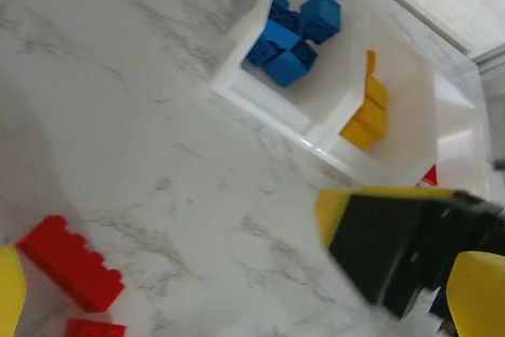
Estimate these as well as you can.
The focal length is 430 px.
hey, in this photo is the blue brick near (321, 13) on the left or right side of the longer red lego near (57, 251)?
right
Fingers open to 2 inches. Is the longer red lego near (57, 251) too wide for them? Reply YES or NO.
NO
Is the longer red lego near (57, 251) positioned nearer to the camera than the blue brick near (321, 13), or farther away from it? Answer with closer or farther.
closer
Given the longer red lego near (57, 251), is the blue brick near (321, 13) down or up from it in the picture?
up
